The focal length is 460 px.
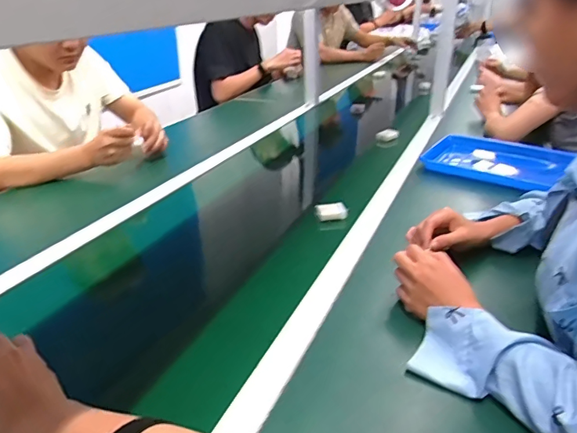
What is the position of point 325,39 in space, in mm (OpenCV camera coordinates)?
(218, -1021, 2756)

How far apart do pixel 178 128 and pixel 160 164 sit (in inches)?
41.77

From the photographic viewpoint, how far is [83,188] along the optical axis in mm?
1109

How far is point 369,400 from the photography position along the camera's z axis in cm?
48.3

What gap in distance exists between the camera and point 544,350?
469mm

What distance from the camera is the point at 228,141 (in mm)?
2180

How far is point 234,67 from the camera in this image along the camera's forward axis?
6.569ft

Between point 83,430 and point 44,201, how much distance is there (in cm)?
83.0

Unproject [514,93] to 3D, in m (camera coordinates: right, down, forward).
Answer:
(0.644, -0.349, 1.331)

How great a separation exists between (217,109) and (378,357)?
5.551ft

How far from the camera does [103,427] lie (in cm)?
36.2

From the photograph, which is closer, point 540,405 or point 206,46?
point 540,405

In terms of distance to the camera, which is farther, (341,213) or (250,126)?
(250,126)

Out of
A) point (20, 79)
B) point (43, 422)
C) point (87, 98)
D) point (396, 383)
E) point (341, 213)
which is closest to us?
point (43, 422)

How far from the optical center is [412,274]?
0.595 metres

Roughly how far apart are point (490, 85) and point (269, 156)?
3.922 ft

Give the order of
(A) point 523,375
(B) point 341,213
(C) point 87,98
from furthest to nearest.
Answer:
(C) point 87,98 > (B) point 341,213 > (A) point 523,375

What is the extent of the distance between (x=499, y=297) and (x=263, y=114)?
148.3 centimetres

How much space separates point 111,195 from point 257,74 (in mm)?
1121

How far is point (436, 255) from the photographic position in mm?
610

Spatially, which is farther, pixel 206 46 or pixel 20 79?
pixel 206 46

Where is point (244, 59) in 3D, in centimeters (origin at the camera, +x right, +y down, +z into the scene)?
(-19.7, -70.5, 214.5)

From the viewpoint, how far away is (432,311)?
567 millimetres
